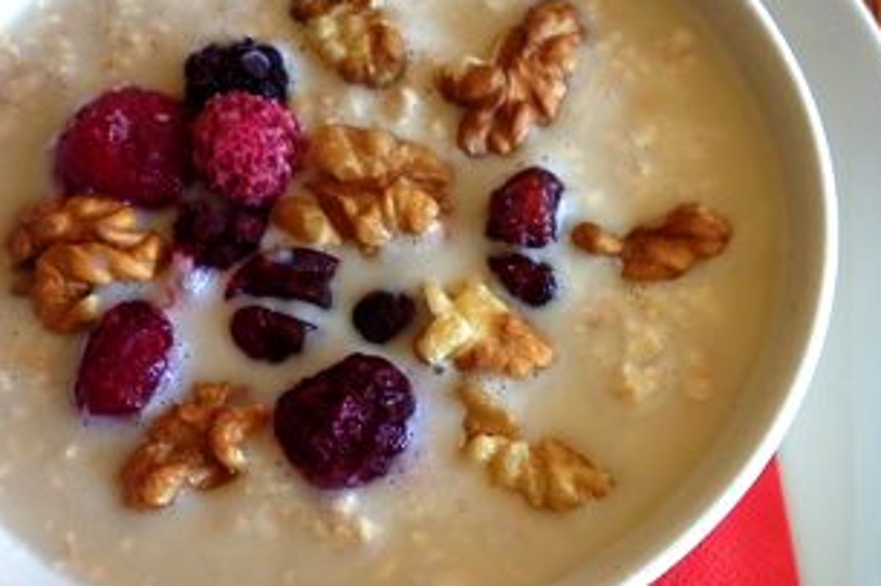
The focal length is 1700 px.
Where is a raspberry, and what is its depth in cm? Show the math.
Position in the image: (345, 422)
Endpoints: (290, 460), (405, 379)
Size in pixels = √((405 − 290)² + (460 − 379)²) = 141 px
Real size ≈ 1.9 cm
Depth = focal length × real size / size in pixels = 1700 × 1.9 / 141 = 22.9 cm
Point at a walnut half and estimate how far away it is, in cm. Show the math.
Position in the image: (365, 189)
Endpoints: (272, 212), (449, 171)
Size in pixels = √((449 − 272)² + (212 − 171)²) = 182 px
Real size ≈ 2.6 cm
Depth = focal length × real size / size in pixels = 1700 × 2.6 / 182 = 24.3 cm
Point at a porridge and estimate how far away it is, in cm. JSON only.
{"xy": [345, 258], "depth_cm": 24.5}
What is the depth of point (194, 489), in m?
0.234
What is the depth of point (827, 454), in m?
0.266
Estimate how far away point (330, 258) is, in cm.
24.3
